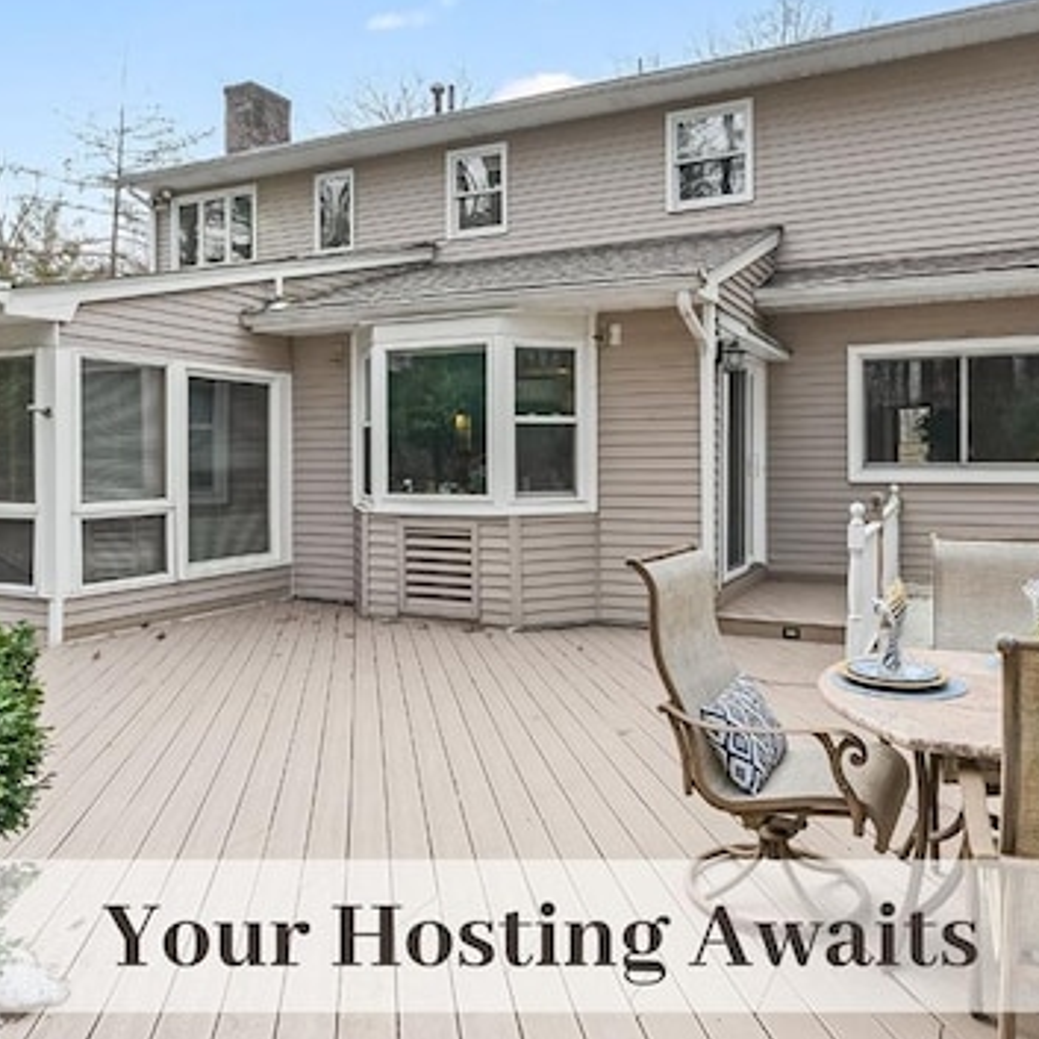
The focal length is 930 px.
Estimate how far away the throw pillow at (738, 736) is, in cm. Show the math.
Opposite edges: (721, 691), (768, 782)
Actual span ≈ 32.4 cm
Apparent span = √((768 - 721)² + (782 - 691)²) = 102 px
Distance from the camera = focal length · actual span / apparent span = 930 · 32.4 / 102 = 295.4 cm
